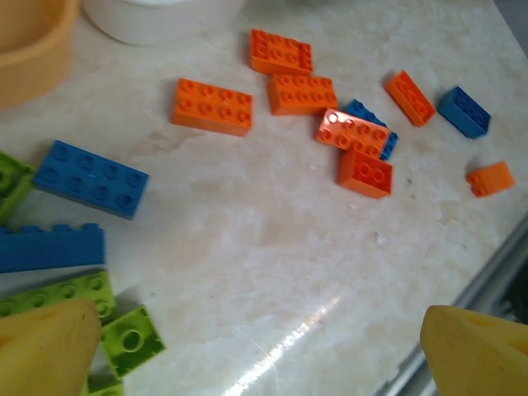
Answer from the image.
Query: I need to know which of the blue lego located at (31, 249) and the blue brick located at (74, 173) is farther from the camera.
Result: the blue brick
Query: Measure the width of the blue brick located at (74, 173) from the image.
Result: ~33 mm
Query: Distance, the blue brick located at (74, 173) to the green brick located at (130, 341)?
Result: ~113 mm
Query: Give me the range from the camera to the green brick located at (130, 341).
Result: ~199 mm
